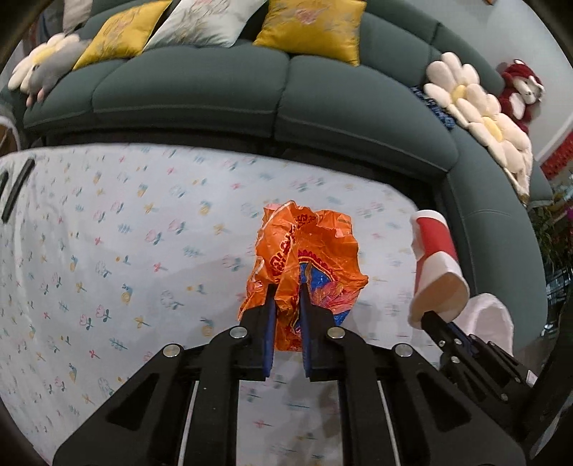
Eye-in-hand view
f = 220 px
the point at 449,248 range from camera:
12.3 centimeters
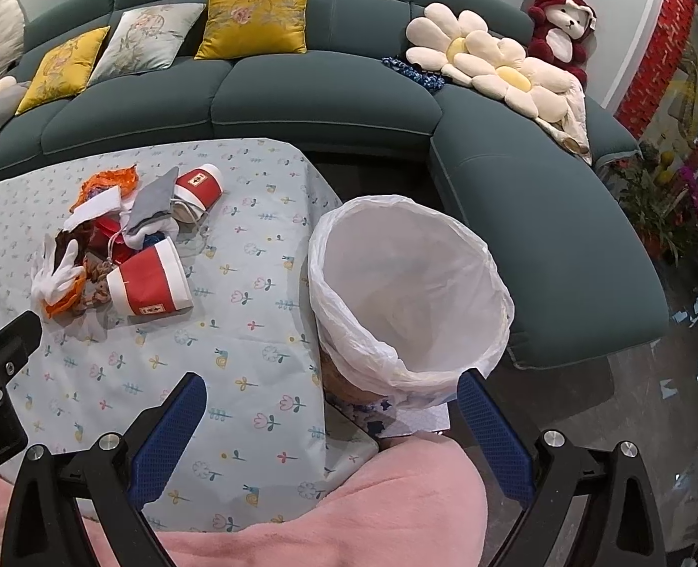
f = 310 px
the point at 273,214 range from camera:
40.0 centimeters
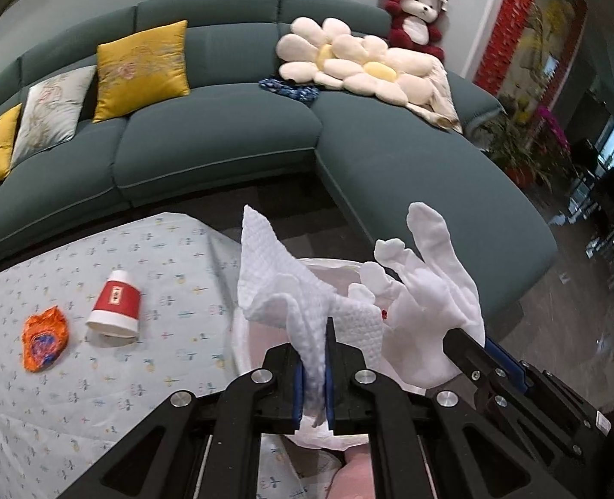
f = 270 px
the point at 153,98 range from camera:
79.3 centimeters
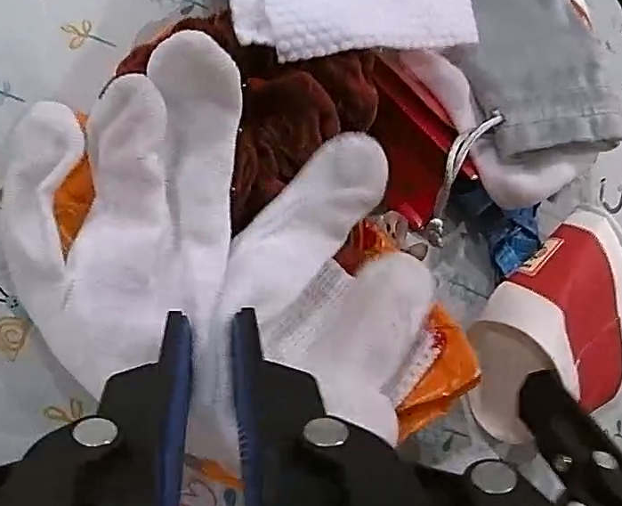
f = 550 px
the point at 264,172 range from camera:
15.3 centimeters
